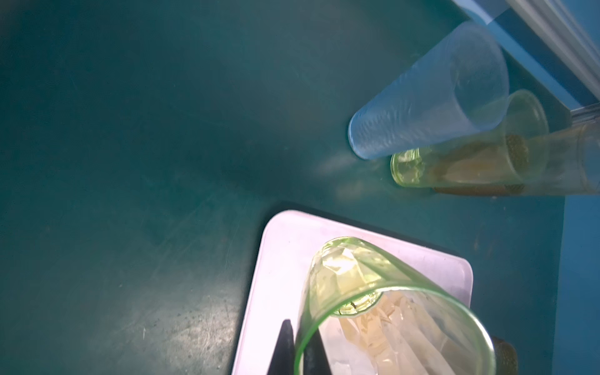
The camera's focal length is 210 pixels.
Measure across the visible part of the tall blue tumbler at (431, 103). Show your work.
Actual span ≈ 7.3 cm
Opposite edges: (405, 72), (459, 136)
Apparent span = √((459 − 405)² + (136 − 72)²) = 84 px
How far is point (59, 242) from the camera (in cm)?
17.8
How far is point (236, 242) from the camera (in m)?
0.23
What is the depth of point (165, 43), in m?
0.21
